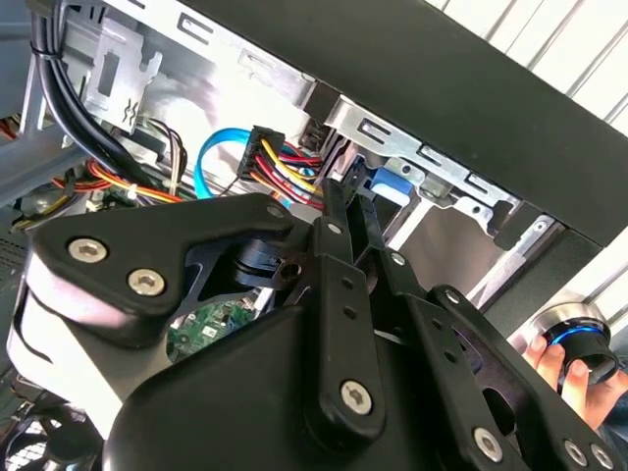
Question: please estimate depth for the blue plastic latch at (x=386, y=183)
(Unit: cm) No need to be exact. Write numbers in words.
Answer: Sixteen centimetres.

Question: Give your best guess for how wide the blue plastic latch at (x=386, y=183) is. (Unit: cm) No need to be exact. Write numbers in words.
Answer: One centimetre.

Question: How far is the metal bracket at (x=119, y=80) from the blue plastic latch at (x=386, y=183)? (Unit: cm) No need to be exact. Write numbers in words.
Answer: Nineteen centimetres.

